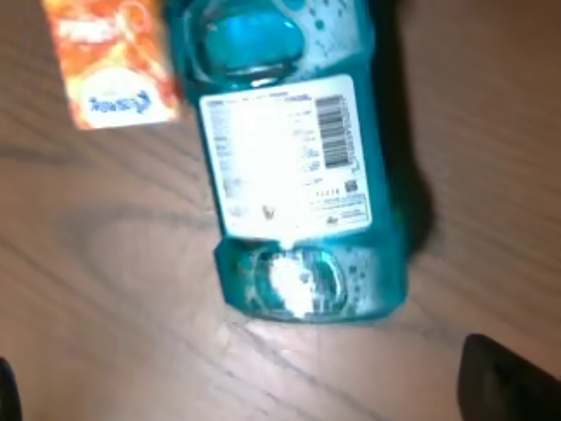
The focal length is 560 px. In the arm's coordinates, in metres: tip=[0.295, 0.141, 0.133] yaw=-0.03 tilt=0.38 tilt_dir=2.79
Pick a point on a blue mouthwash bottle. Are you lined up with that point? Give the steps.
Blue mouthwash bottle: at (288, 158)
Spot straight below the gripper: (338, 196)
Gap right in the picture ≈ -0.017 m
Gap up in the picture ≈ 0.012 m
Picture right, in the arm's axes = (cos(yaw), sin(yaw)) = (cos(-0.03), sin(-0.03)) = (1.000, -0.030)
Picture up, in the arm's axes = (-sin(yaw), cos(yaw)) = (0.030, 1.000)
Move = gap right × picture right + gap up × picture up = -0.017 × (1.000, -0.030) + 0.012 × (0.030, 1.000) = (-0.017, 0.013) m
Target = tip + move = (0.295, 0.141) + (-0.017, 0.013) = (0.278, 0.154) m
Length of the move = √((-0.017)² + 0.013²) = 0.021 m
Lined up (within 0.02 m)? 0.021 ≥ 0.02, so no
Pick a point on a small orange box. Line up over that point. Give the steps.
Small orange box: at (103, 25)
Spot straight below the gripper: (338, 196)
Gap right in the picture ≈ -0.094 m
Gap up in the picture ≈ 0.056 m
Picture right, in the arm's axes = (cos(yaw), sin(yaw)) = (cos(-0.03), sin(-0.03)) = (1.000, -0.030)
Picture up, in the arm's axes = (-sin(yaw), cos(yaw)) = (0.030, 1.000)
Move = gap right × picture right + gap up × picture up = -0.094 × (1.000, -0.030) + 0.056 × (0.030, 1.000) = (-0.092, 0.059) m
Target = tip + move = (0.295, 0.141) + (-0.092, 0.059) = (0.203, 0.200) m
Length of the move = √((-0.092)² + 0.059²) = 0.109 m
Lined up to begin with (within 0.02 m)? 0.109 ≥ 0.02, so no
